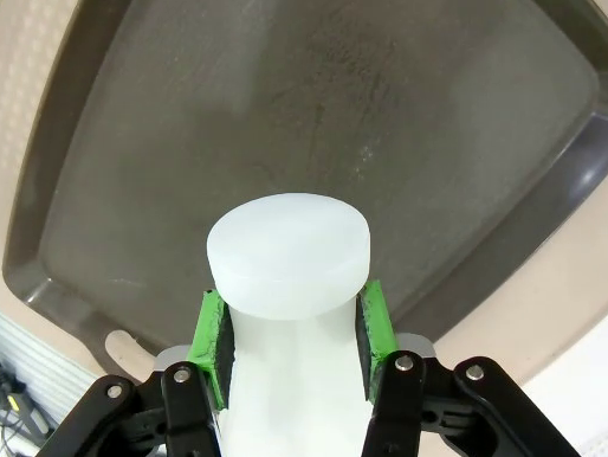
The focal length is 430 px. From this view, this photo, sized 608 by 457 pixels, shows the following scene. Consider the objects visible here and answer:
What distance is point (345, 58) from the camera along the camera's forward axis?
0.212m

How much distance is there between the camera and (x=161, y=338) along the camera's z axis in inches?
13.17

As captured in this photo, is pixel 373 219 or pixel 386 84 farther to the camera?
pixel 373 219

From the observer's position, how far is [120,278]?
0.303 meters

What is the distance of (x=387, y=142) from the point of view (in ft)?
0.769

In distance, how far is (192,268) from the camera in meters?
0.292

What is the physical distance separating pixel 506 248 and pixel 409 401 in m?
0.193

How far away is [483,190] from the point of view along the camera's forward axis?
0.803 ft

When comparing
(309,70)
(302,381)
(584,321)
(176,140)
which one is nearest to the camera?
(302,381)

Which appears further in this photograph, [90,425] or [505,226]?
[505,226]

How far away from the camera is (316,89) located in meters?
0.221

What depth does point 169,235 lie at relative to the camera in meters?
0.278

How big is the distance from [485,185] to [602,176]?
0.074 m

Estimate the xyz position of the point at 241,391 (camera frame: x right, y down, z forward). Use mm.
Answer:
(-21, 57, 142)

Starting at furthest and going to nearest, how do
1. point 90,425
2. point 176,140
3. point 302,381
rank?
1. point 176,140
2. point 302,381
3. point 90,425

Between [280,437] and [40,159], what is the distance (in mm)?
214

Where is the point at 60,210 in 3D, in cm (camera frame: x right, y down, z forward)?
(-17.3, -1.2, 27.3)

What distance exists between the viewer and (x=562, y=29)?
0.618ft

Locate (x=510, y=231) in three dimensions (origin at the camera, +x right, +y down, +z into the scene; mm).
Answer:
(130, 3, 251)

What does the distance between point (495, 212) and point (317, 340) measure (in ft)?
0.566

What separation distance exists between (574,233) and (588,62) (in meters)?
0.119

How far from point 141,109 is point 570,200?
257 mm

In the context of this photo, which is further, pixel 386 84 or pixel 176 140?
pixel 176 140
